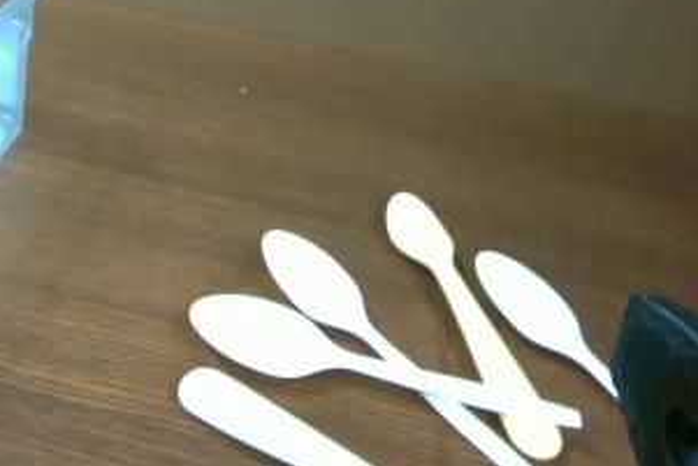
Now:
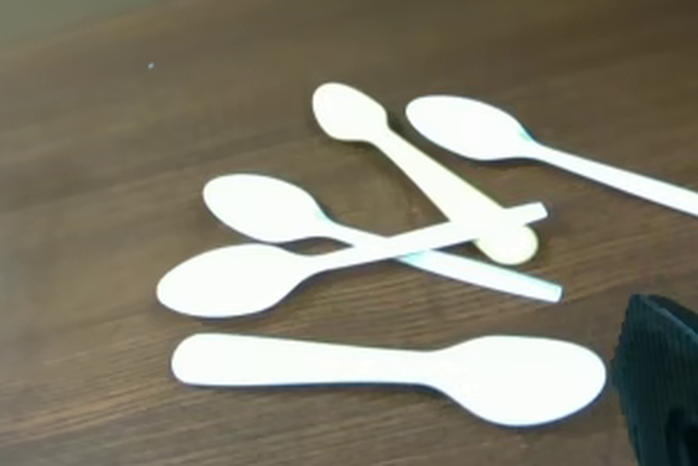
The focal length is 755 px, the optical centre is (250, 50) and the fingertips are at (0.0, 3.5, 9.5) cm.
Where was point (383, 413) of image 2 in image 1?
out of view
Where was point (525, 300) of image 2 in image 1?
out of view
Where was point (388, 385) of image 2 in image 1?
out of view
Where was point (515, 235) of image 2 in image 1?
[545, 431]
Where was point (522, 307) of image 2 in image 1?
out of view
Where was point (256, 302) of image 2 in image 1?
[277, 368]
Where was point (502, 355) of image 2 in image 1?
out of view
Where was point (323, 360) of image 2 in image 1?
[325, 456]
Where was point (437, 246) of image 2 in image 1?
[464, 402]
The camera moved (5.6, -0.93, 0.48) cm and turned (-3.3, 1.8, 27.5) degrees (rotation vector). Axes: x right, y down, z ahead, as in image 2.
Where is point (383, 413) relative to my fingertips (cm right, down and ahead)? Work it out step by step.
Same point in image 1: out of view, so can't triangulate
Depth ≈ 27.1 cm
Right of the camera ≈ 4.8 cm
Down from the camera ≈ 13.2 cm
Offset = (right, down, depth) - fingertips = (4.8, 13.2, 27.1) - (0.0, 3.5, 9.5) = (4.8, 9.7, 17.6) cm
Is that point where the fingertips would close? no
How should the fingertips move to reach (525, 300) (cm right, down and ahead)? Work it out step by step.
Same point in image 1: out of view, so can't triangulate
Depth ≈ 29.5 cm
Right of the camera = (x - centre x) · depth / focal length = (525 - 250) · 29.5 / 755 = 10.7 cm
Down from the camera = (y - centre y) · depth / focal length = (300 - 50) · 29.5 / 755 = 9.8 cm
Offset = (right, down, depth) - fingertips = (10.7, 9.8, 29.5) - (0.0, 3.5, 9.5) = (10.7, 6.3, 20.0) cm
Is that point where the fingertips would close? no
